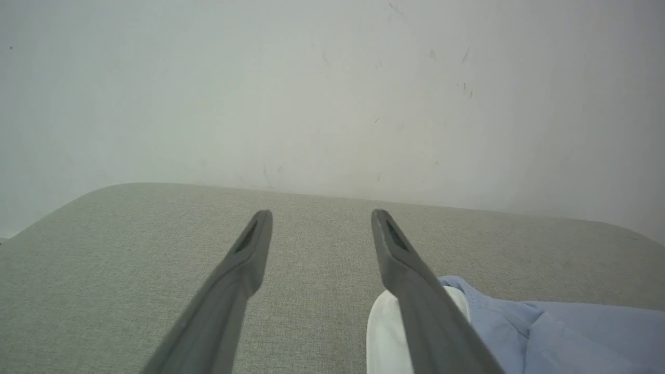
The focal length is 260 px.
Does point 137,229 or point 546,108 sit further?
point 546,108

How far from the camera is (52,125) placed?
56.7 centimetres

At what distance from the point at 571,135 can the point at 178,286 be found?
0.78 m

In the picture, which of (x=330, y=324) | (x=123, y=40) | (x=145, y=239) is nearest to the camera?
(x=330, y=324)

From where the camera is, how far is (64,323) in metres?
0.20

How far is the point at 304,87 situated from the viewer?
0.52 metres

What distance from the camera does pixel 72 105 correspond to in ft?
1.79

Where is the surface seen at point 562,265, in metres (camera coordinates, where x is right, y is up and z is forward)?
(0.289, -0.106, 0.307)

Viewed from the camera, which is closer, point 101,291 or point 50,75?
point 101,291

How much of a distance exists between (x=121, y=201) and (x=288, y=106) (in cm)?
33.8

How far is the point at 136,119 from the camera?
55.8 centimetres

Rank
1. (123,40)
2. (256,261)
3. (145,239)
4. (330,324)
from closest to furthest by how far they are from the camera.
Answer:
(256,261)
(330,324)
(145,239)
(123,40)

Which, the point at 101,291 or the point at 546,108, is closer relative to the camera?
the point at 101,291

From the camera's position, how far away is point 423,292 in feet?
0.21

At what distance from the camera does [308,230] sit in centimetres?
34.6

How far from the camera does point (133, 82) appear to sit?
1.714 ft

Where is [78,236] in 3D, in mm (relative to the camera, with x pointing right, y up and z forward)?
(-311, -69, 303)

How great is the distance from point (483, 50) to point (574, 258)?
38.8 centimetres

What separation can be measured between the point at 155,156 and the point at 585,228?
2.821 ft

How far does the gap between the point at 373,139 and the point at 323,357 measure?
448 mm

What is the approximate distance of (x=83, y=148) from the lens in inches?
23.30

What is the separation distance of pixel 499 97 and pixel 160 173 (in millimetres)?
785

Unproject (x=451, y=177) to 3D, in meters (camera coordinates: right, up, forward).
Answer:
(0.285, 0.005, 0.605)
